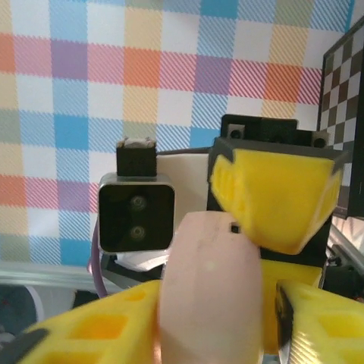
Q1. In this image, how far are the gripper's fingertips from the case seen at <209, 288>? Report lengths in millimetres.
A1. 18 mm

